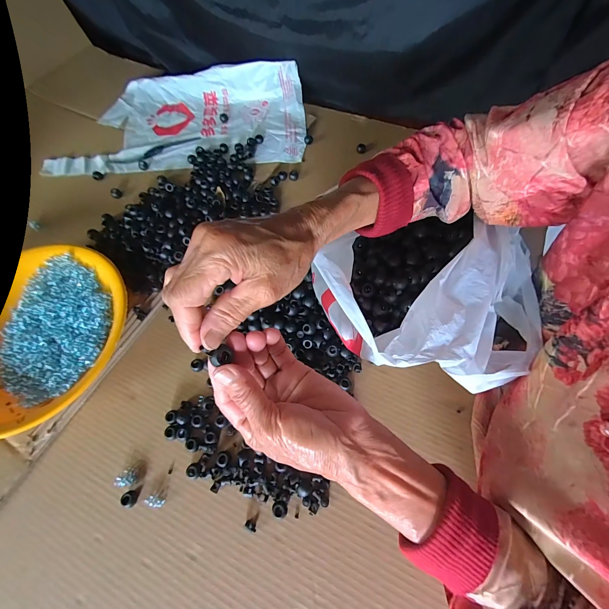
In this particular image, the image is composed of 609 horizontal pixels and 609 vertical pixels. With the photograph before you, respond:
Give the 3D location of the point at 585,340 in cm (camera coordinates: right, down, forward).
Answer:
(20.2, 2.6, 22.0)

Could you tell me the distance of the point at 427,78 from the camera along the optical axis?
49.6 centimetres

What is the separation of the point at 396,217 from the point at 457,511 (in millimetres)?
227

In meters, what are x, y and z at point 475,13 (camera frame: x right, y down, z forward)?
(0.235, -0.399, 0.421)

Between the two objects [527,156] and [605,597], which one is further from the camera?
[527,156]

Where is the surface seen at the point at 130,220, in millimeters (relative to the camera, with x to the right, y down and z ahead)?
(-263, -126, 463)

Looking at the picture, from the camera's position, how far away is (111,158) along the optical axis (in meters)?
0.55

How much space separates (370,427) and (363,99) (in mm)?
582

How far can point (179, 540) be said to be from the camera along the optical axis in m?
0.30

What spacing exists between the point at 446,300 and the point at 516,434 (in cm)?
13.2

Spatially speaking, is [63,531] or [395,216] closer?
[395,216]

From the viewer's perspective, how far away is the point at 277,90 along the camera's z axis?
0.59 m

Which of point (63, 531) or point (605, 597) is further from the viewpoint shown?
point (63, 531)

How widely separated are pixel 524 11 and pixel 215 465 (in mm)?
674

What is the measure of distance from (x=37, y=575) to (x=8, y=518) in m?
0.07

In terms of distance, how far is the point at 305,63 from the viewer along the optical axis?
1.821ft

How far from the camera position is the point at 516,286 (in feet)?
1.07

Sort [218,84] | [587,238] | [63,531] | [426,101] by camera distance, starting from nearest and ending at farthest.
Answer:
[587,238] → [63,531] → [426,101] → [218,84]

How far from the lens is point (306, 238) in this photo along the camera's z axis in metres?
0.21

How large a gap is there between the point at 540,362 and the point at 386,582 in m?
0.24

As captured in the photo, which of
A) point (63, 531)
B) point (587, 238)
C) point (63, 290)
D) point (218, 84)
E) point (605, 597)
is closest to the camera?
point (605, 597)

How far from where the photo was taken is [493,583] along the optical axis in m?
0.20

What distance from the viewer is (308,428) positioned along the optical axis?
197 mm
